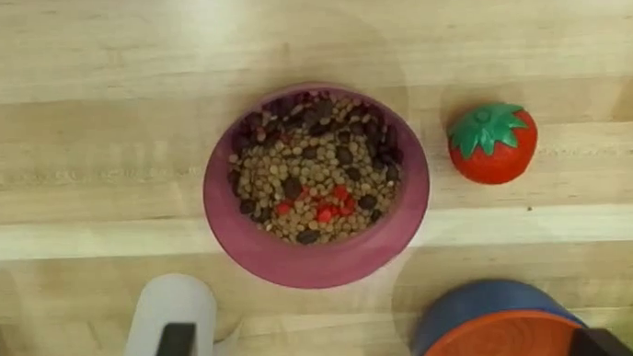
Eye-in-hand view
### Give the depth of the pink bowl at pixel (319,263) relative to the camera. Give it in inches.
roughly 15.7 inches

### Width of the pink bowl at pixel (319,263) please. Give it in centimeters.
roughly 11.9 centimeters

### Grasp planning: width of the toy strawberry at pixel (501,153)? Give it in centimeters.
roughly 4.4 centimeters

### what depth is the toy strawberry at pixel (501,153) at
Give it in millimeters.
roughly 346 millimeters

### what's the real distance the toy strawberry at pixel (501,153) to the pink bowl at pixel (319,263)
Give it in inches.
roughly 4.6 inches

